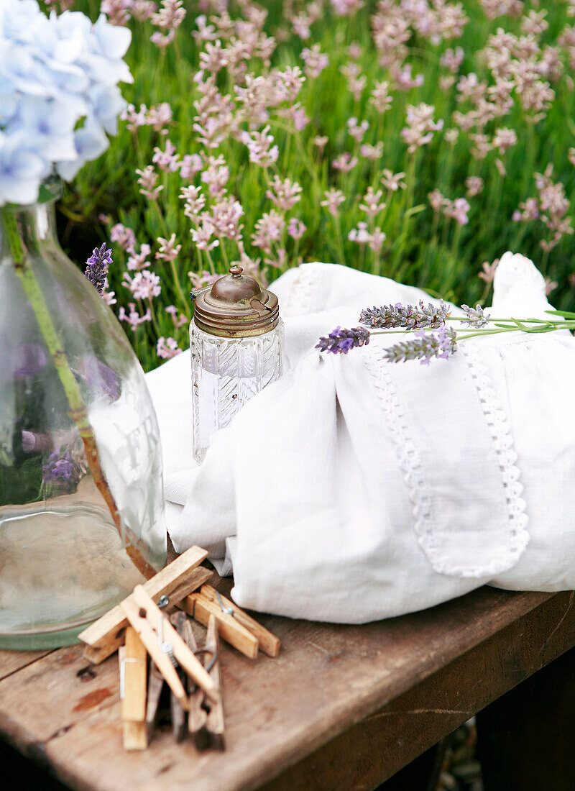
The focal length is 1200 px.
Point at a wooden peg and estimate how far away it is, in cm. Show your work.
Position in the image: (217, 677)
Endpoints: (210, 615), (217, 748)
Size in pixels = √((217 - 210)² + (748 - 615)²) = 133 px
True size ≈ 6.8 cm
Depth = focal length · true size / size in pixels = 1200 · 6.8 / 133 = 61.4 cm
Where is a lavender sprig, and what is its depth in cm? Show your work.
Position in the image: (406, 316)
Endpoints: (359, 317), (448, 314)
Size in pixels = √((448 - 359)² + (317 - 314)²) = 89 px
True size ≈ 5.5 cm
Depth = focal length · true size / size in pixels = 1200 · 5.5 / 89 = 74.2 cm
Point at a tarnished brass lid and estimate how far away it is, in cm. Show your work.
Position in the image: (236, 307)
Endpoints: (195, 305), (278, 309)
Size in pixels = √((278 - 195)² + (309 - 305)²) = 83 px
True size ≈ 5.1 cm
Depth = focal length · true size / size in pixels = 1200 · 5.1 / 83 = 73.7 cm
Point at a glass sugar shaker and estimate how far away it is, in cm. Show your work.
Position in the image: (231, 351)
Endpoints: (199, 462), (249, 277)
Size in pixels = √((249 - 199)² + (462 - 277)²) = 192 px
True size ≈ 12.1 cm
Depth = focal length · true size / size in pixels = 1200 · 12.1 / 192 = 75.6 cm
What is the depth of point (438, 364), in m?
0.723
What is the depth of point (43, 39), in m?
0.571
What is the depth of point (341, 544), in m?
0.667
